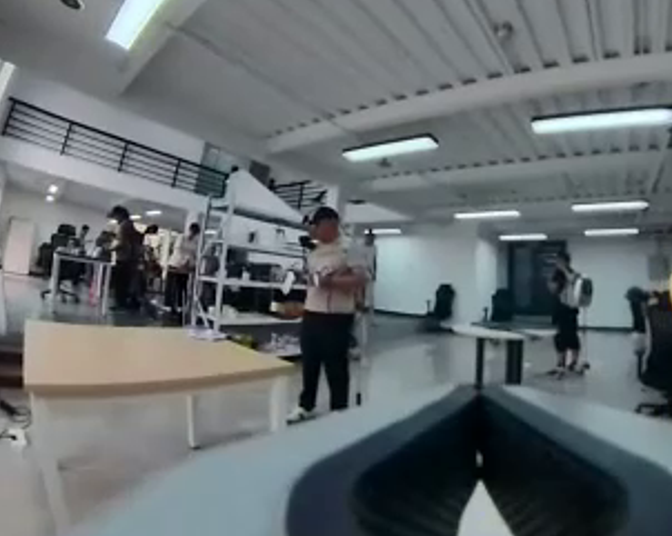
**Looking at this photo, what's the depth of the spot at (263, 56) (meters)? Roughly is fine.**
2.39 m

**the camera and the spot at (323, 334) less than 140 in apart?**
yes

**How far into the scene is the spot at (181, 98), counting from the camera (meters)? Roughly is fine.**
3.30 m

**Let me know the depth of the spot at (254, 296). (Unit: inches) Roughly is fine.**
165 in

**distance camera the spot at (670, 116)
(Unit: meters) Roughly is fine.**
1.31 m

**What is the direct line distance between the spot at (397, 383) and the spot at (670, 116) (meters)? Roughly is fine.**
3.35 m

